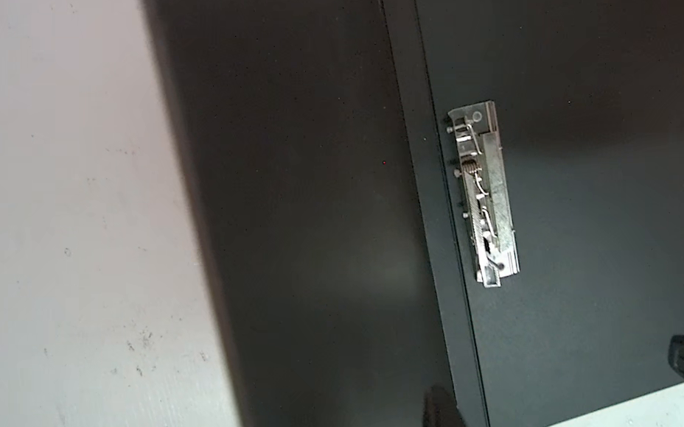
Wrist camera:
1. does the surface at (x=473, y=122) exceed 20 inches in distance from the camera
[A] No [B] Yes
A
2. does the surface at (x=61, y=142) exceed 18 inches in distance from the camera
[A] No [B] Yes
A
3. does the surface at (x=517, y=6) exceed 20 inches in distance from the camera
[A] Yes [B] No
B
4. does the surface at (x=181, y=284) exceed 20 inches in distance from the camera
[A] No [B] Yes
A
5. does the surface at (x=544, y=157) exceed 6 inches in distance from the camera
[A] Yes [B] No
A
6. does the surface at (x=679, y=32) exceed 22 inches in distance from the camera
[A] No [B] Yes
A
